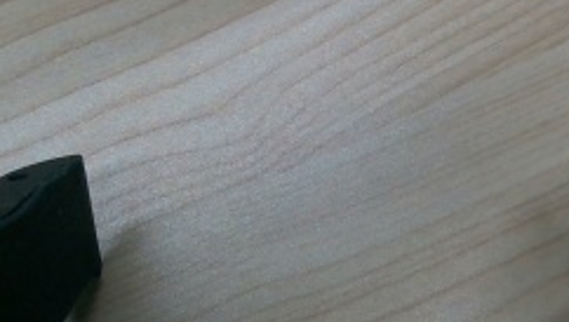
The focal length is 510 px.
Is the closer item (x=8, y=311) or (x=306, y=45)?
(x=8, y=311)

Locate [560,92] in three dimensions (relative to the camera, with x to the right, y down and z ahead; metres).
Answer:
(0.061, -0.015, 0.111)

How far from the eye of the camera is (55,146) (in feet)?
0.36

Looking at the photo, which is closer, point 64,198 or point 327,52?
point 64,198

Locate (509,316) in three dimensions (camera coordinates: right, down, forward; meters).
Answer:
(0.042, 0.029, 0.092)

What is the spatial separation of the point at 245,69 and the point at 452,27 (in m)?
0.05

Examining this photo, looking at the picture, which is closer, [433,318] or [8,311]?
[8,311]

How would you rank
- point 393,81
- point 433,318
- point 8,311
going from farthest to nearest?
point 393,81
point 433,318
point 8,311

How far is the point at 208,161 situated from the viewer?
107 millimetres

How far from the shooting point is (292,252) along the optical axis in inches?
3.88

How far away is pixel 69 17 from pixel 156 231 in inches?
2.29

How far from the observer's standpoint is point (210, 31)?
0.396 ft

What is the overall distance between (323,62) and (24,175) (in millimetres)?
65

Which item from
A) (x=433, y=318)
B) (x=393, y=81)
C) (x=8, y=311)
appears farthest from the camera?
(x=393, y=81)

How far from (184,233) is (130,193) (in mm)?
14

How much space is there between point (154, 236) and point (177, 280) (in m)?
0.01

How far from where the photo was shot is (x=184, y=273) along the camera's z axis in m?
0.10

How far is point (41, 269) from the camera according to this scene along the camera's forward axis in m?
0.07

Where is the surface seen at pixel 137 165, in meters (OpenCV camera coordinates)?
(-0.030, 0.001, 0.107)

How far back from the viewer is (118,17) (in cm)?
12.3

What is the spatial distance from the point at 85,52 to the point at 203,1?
30mm

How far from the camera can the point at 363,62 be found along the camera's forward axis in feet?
0.38

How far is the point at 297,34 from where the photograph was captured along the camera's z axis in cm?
12.0
